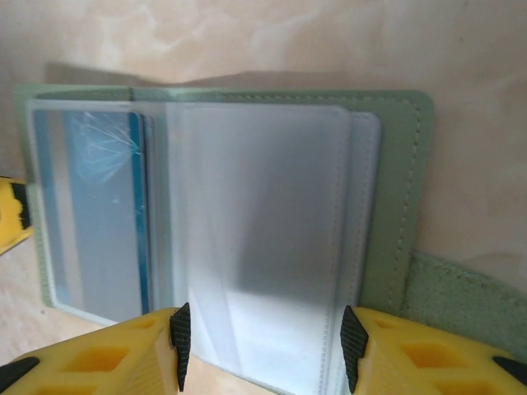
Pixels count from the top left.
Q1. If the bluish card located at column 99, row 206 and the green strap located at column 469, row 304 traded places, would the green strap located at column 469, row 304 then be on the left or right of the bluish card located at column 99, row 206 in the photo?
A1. left

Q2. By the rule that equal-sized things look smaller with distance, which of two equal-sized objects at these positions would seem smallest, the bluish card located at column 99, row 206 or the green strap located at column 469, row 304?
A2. the bluish card

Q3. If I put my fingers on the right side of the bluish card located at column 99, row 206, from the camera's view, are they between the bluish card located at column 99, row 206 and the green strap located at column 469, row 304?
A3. yes

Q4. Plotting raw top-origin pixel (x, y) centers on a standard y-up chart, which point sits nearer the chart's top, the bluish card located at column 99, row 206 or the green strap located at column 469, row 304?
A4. the green strap

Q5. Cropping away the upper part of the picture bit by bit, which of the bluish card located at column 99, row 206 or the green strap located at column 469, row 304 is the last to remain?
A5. the green strap

